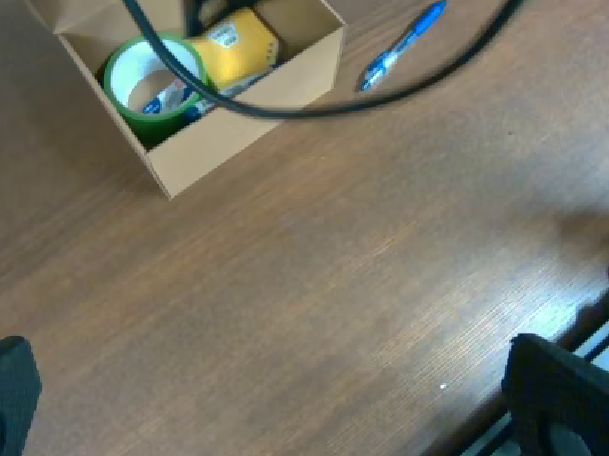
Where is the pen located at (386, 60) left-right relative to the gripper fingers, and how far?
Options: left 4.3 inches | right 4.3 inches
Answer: right 4.3 inches
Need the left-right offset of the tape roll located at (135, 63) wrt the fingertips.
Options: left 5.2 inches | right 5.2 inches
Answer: left 5.2 inches
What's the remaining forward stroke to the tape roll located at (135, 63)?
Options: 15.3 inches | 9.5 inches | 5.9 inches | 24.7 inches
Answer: 15.3 inches
